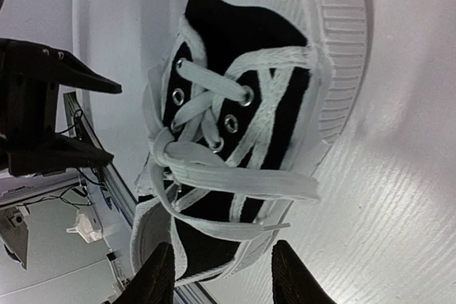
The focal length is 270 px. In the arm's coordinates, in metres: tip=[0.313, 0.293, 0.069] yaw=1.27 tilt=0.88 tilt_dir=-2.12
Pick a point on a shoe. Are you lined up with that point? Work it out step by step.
Shoe: pixel (248, 104)
Where the gripper would land if lowered vertically: (328, 184)
Error right in the image ≈ -0.019 m
Error up in the image ≈ 0.048 m
Image right, in the arm's axes = (cos(yaw), sin(yaw)) = (cos(1.27), sin(1.27)) = (0.296, 0.955)
Image up, in the arm's axes = (-sin(yaw), cos(yaw)) = (-0.955, 0.296)
Move = error right × image right + error up × image up = -0.019 × (0.296, 0.955) + 0.048 × (-0.955, 0.296) = (-0.051, -0.004) m
Goal = tip + move = (0.313, 0.293) + (-0.051, -0.004) = (0.262, 0.289) m
Length of the move = √((-0.051)² + (-0.004)²) = 0.051 m
Lined up (within 0.02 m)? 0.051 ≥ 0.02, so no
